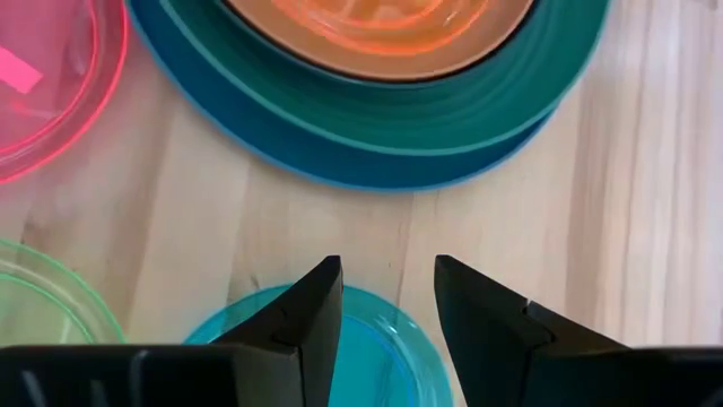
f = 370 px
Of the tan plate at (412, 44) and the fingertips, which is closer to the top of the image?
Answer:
The tan plate at (412, 44) is nearer the top of the image than the fingertips.
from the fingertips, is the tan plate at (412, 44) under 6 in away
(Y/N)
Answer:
Y
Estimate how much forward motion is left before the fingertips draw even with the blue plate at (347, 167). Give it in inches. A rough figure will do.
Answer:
3 in from the fingertips.
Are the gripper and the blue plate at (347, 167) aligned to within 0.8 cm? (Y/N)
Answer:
N
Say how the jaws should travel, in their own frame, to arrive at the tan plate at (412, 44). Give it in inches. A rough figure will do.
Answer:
The gripper should go 1 in to the right, 3 in up and 4 in forward.
